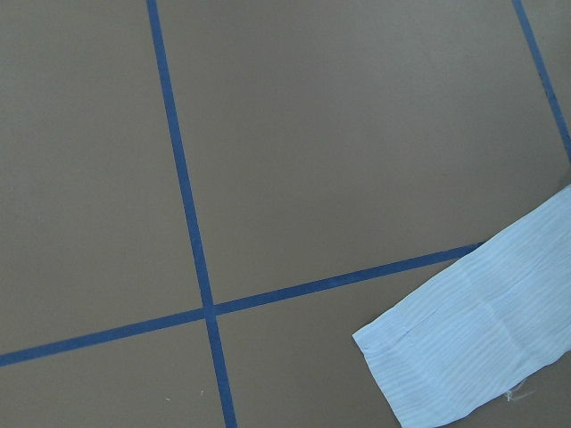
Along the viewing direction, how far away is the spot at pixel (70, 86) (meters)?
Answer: ~0.408 meters
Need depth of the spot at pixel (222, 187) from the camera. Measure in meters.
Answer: ~0.400 meters
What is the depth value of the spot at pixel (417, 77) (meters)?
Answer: ~0.437 meters
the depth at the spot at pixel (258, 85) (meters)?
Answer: ~0.422 meters
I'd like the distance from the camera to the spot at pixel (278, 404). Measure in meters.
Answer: ~0.368 meters
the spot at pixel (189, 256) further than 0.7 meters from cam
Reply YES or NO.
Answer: NO
